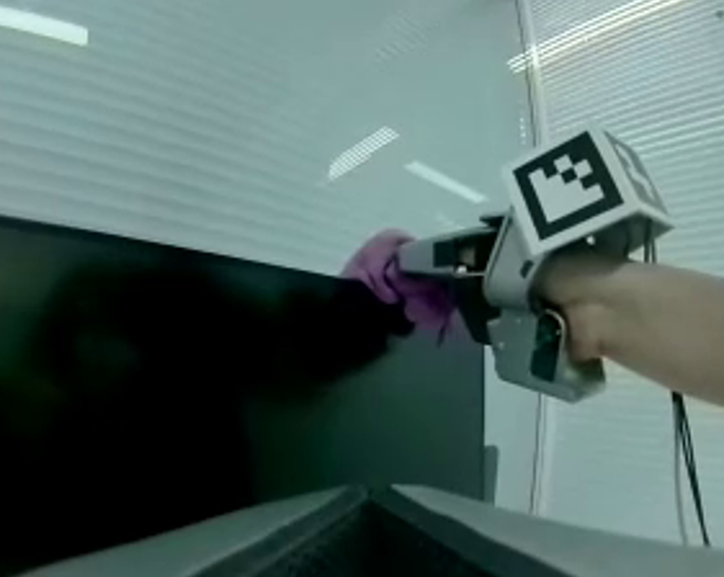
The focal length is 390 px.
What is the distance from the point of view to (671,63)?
2.247 ft

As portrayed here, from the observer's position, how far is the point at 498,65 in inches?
34.88

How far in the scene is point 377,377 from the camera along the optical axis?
1.075 feet

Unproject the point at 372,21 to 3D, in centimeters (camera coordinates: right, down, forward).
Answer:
(1.7, -48.0, 62.7)

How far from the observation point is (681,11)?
25.94 inches

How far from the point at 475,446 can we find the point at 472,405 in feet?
0.153

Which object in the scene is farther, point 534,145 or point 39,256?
point 534,145

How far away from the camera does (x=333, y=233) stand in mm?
534

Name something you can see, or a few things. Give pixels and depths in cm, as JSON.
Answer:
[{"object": "monitor", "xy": [60, 400], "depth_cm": 19.0}, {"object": "cloth", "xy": [390, 279], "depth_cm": 33.7}]

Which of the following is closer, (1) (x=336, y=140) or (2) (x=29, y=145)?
(2) (x=29, y=145)

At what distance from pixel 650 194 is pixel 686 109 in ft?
2.577

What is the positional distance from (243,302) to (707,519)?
35.05 inches

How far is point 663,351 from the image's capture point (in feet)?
0.585

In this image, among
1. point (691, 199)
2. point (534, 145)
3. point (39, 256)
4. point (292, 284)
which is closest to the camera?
point (39, 256)

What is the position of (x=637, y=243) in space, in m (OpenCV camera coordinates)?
(0.173, -0.030, 0.214)

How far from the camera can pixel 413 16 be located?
70.1cm

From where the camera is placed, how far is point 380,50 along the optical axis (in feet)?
2.065
